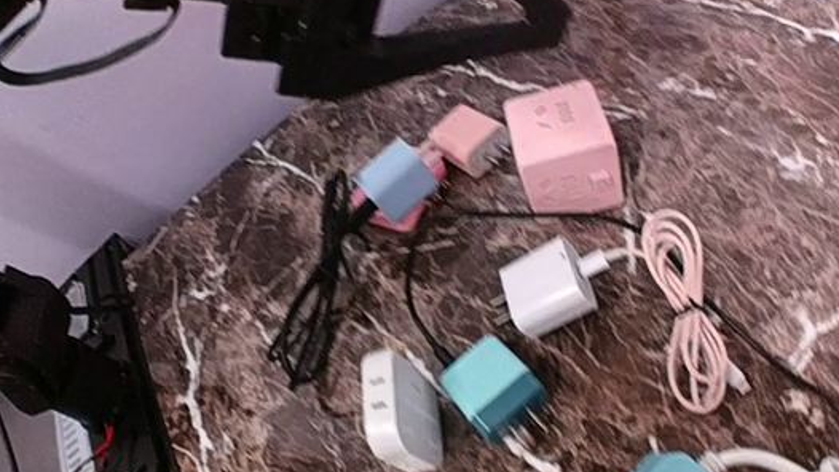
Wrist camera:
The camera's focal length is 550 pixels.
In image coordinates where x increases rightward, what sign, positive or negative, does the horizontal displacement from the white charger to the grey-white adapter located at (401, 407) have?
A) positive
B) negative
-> B) negative
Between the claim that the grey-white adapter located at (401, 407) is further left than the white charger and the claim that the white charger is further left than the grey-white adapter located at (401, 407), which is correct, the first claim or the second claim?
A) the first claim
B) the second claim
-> A) the first claim
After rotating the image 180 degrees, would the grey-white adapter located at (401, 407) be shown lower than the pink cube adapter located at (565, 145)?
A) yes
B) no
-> B) no
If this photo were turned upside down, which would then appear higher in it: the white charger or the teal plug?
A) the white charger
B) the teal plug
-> B) the teal plug
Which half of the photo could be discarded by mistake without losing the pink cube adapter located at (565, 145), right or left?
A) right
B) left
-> B) left
